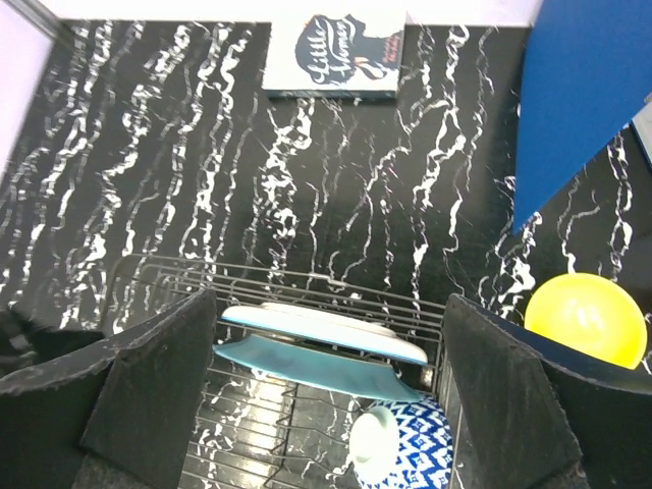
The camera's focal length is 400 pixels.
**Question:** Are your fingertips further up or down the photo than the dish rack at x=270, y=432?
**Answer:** up

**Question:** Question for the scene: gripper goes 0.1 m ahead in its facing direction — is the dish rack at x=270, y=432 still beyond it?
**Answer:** nope

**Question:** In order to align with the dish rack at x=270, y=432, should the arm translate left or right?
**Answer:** left

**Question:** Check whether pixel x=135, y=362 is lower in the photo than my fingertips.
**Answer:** yep

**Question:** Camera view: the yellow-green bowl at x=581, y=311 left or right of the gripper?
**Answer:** right

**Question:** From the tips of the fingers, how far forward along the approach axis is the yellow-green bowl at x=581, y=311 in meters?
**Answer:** 0.145

